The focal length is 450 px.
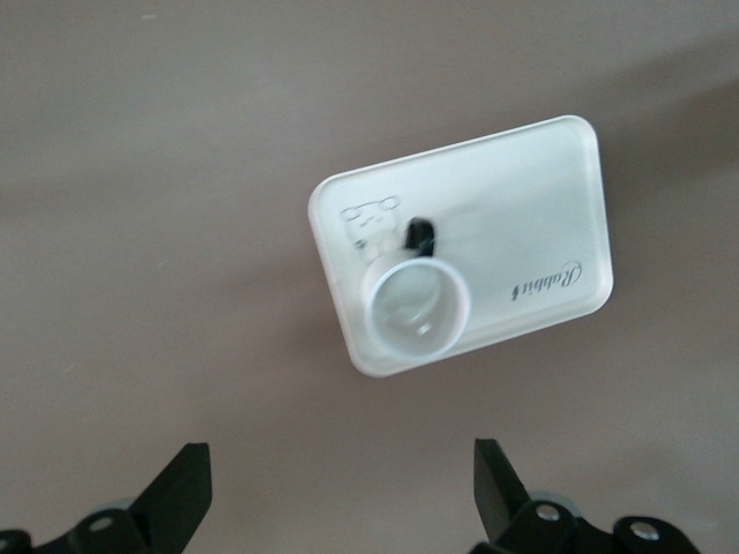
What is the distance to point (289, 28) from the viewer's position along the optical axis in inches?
16.17

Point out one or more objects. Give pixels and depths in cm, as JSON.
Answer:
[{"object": "cup", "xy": [418, 306], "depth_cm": 48.7}, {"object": "tray", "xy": [527, 215], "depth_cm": 48.1}]

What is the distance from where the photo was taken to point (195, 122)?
1.369ft

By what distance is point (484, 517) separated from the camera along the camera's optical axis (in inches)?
5.40

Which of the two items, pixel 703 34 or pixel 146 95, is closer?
pixel 146 95

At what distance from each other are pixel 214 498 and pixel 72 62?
0.461 meters

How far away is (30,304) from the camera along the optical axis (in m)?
0.432

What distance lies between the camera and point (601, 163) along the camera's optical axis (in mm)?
480

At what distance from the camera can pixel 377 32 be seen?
422mm

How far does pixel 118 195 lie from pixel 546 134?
43.1 cm

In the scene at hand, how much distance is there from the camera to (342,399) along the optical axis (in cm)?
50.0

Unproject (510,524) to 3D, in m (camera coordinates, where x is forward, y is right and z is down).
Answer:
(0.102, 0.032, 0.056)

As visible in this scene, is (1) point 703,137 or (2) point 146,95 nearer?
(2) point 146,95

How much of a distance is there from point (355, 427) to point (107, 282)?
0.301 m

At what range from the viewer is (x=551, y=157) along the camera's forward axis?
0.470m

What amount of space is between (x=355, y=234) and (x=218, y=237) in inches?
5.34

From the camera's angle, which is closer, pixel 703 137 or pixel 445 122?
pixel 445 122

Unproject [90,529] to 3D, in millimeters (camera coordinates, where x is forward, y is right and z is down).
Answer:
(101, -64, 56)
